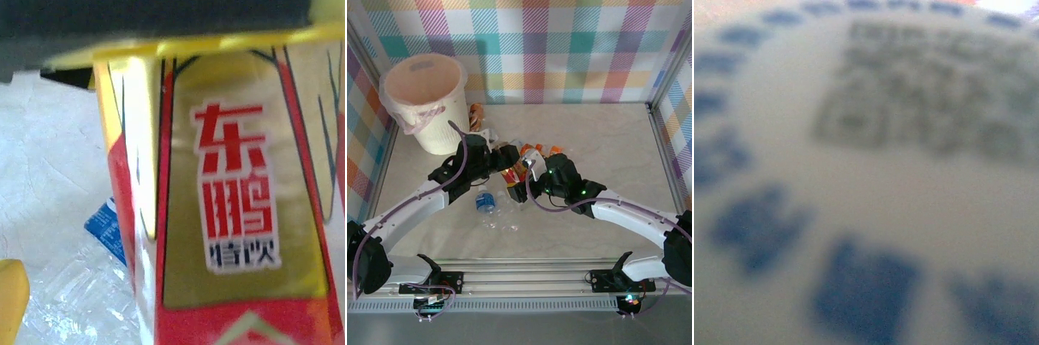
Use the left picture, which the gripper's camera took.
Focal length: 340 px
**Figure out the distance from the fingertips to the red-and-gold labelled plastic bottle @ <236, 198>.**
About 3.6 centimeters straight-line.

